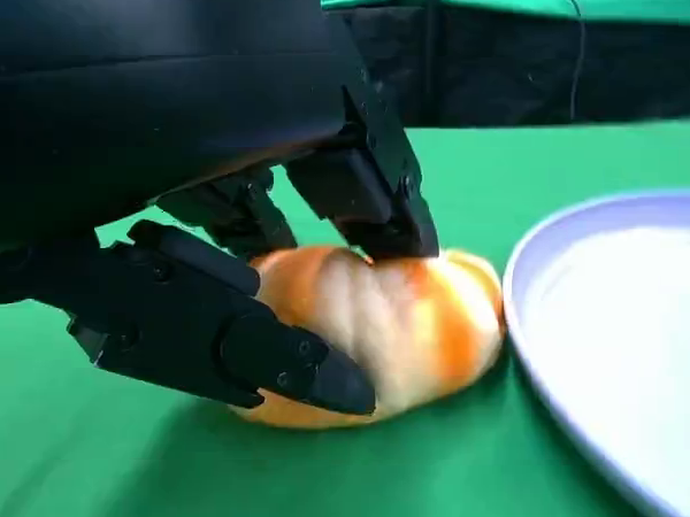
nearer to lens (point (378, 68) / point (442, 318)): point (442, 318)
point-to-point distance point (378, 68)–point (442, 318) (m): 0.739
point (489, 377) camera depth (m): 0.155
